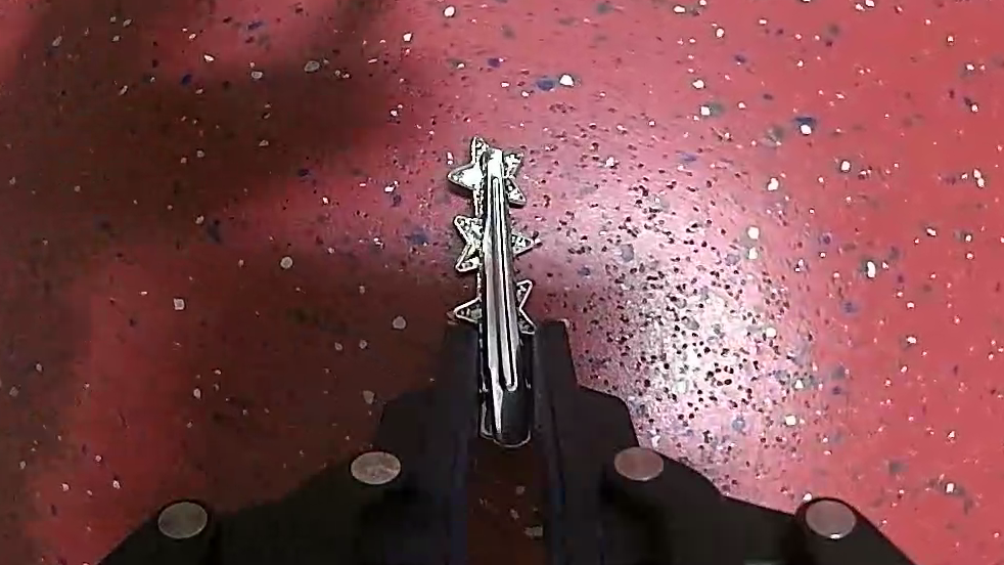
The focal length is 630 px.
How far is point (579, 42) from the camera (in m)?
0.146
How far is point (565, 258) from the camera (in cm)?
13.4
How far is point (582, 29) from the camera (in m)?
0.147
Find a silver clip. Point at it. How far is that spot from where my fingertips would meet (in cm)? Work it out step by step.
Where the fingertips would meet: at (505, 363), depth: about 12.9 cm
Silver clip: at (491, 249), depth: about 13.1 cm
Forward = object depth - fingertip depth = 13.1 - 12.9 = 0.2 cm
Right of the fingertips: about -0.3 cm
Down from the fingertips: about -2.4 cm
Distance = sqrt(forward^2 + right^2 + down^2) = sqrt(0.2^2 + (-0.3)^2 + (-2.4)^2) = 2.4 cm
